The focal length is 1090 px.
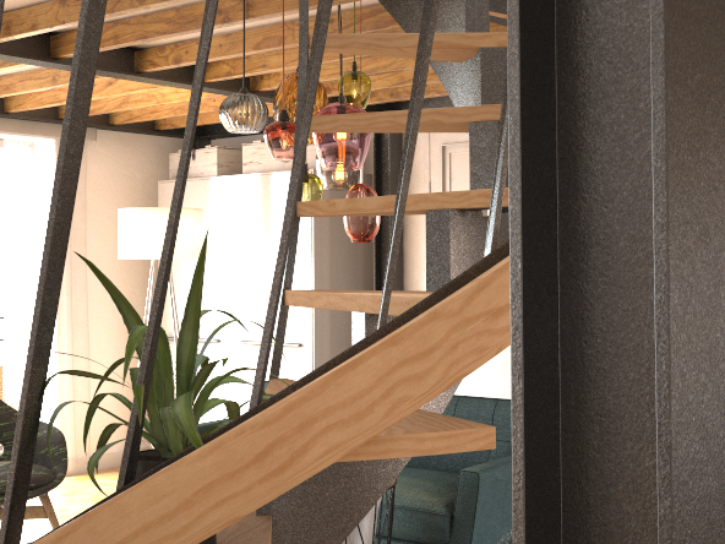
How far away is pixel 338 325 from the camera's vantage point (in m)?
7.04

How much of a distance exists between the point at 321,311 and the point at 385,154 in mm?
1110

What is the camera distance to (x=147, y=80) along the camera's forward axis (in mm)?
5632

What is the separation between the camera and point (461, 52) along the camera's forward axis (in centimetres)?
295

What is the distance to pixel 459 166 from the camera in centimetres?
681

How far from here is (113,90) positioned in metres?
6.34

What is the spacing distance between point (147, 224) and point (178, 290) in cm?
181

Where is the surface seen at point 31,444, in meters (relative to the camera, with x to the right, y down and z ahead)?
(-0.57, 0.30, 1.95)

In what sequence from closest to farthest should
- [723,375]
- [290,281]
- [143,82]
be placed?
[723,375] < [290,281] < [143,82]

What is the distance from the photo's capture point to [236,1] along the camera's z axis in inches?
173

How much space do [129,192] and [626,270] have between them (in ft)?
24.1

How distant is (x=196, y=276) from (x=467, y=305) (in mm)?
503

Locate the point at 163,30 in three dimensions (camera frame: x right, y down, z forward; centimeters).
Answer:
(-84, -103, 468)

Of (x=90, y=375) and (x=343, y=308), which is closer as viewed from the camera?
(x=90, y=375)

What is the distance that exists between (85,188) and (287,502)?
223 inches

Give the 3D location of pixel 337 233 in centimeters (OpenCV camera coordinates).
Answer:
(-16, -25, 702)

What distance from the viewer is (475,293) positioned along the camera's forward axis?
1.90m

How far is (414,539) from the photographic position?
4492 millimetres

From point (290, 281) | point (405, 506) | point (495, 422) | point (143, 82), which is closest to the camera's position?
point (290, 281)

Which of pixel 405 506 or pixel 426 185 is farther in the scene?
pixel 426 185

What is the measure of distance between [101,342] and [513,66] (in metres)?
7.20

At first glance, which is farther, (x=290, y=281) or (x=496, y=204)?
(x=290, y=281)

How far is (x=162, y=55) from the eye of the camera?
5.43 m
